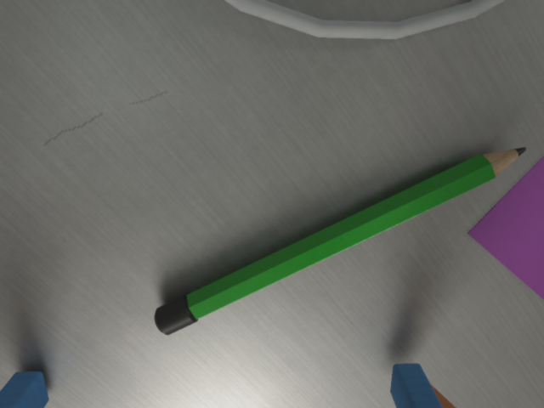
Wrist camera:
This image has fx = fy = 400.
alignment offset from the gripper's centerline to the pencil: Right 3 centimetres / up 5 centimetres
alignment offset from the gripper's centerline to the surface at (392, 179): Right 5 centimetres / up 6 centimetres
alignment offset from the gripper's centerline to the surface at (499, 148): Right 7 centimetres / up 7 centimetres
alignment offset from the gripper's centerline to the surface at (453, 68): Right 6 centimetres / up 9 centimetres
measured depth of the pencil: 10 centimetres
